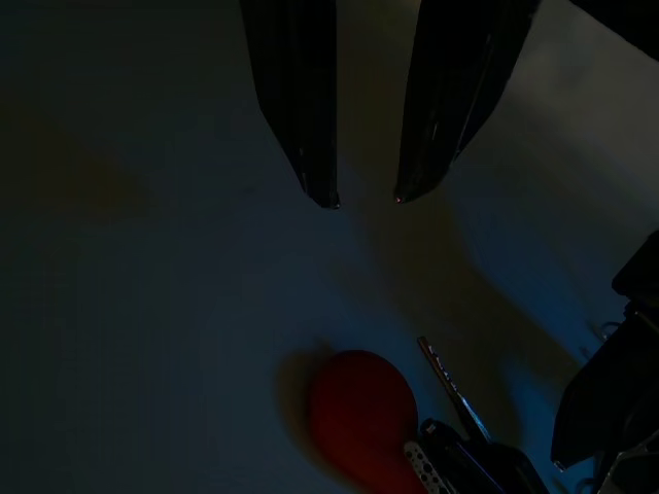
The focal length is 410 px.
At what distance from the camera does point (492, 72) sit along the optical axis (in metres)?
0.07

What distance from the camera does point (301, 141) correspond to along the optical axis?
0.08 m

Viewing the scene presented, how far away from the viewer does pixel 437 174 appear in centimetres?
8.9
